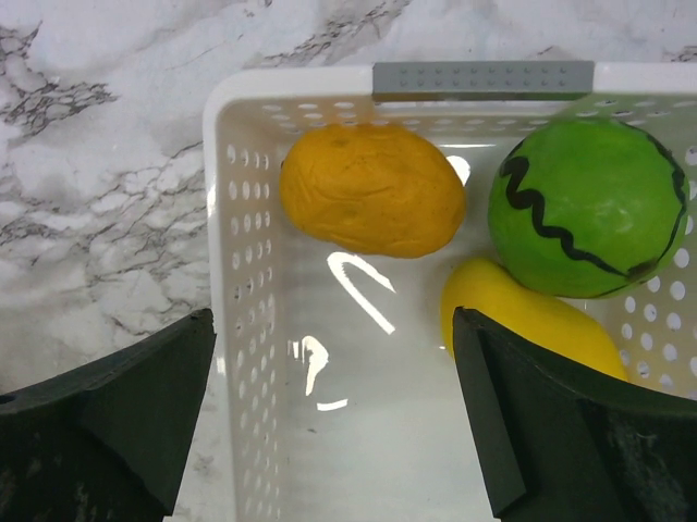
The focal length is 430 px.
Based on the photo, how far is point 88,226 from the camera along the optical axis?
25.7 cm

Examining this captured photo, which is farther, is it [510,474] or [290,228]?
[290,228]

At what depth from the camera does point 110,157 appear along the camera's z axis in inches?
9.84

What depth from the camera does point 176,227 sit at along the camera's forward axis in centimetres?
25.5

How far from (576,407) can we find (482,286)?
140 mm

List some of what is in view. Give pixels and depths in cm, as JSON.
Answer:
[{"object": "grey strip", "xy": [481, 79], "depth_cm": 15.4}]

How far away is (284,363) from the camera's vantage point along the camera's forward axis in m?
0.261

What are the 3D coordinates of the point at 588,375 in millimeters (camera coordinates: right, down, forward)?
(47, 22, 85)

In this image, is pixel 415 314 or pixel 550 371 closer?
pixel 550 371

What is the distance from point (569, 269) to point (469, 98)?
0.258ft

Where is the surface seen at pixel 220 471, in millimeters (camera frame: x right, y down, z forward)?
(-87, 137, 279)

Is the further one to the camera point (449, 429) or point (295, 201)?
point (449, 429)

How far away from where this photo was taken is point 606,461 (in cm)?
6.0

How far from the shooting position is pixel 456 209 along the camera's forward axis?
196 millimetres

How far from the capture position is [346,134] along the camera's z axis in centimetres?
19.0

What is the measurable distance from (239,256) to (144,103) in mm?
127

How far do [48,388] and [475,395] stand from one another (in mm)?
105

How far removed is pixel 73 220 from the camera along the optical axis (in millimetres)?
257
